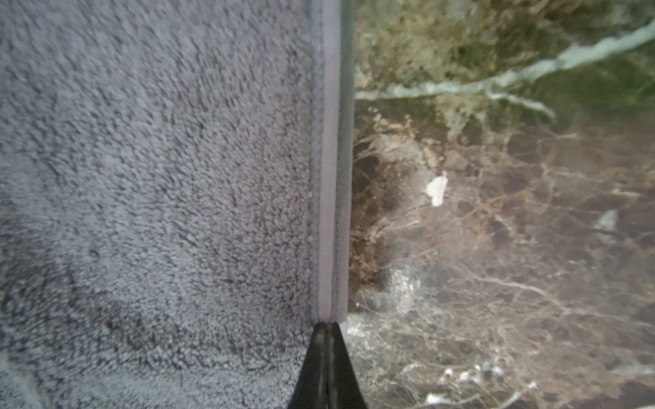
<question>State the distance between the gripper fingertips and the grey towel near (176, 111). In cm, please.</question>
<answer>About 9.4 centimeters from the grey towel.</answer>
